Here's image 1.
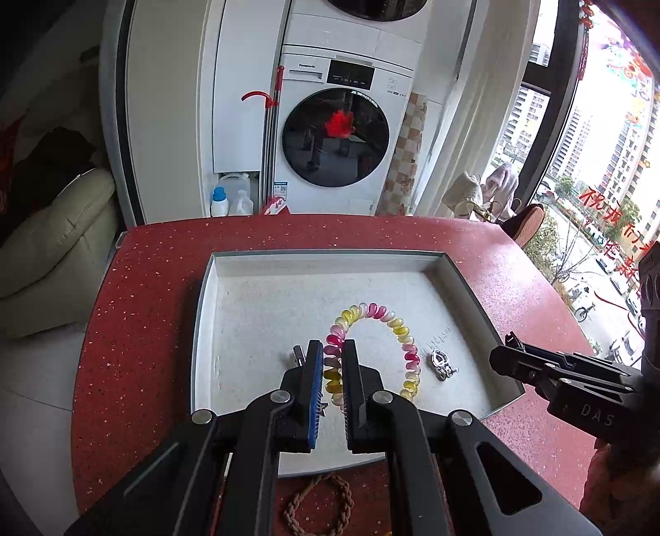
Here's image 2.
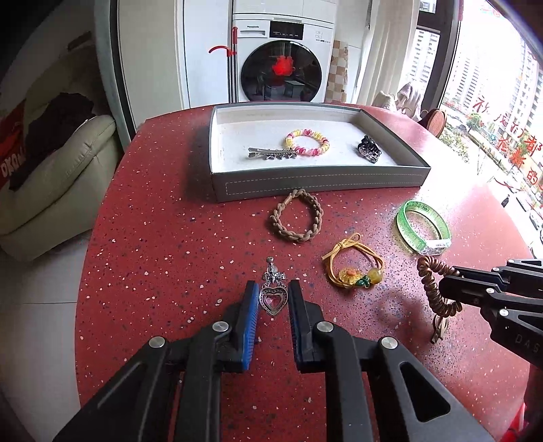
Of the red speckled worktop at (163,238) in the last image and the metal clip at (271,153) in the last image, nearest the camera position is the red speckled worktop.
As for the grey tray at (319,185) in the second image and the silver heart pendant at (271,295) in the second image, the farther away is the grey tray.
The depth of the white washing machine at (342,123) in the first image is 97.0 cm.
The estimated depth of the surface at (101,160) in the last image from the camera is 60.1 cm.
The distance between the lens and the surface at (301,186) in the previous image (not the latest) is 116.5 cm.
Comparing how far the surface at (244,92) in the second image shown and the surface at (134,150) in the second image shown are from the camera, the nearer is the surface at (134,150) in the second image shown.
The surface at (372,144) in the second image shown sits 27.5 cm from the camera.
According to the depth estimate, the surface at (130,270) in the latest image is 15.5 cm from the camera.
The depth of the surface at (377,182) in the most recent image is 22.8 cm.
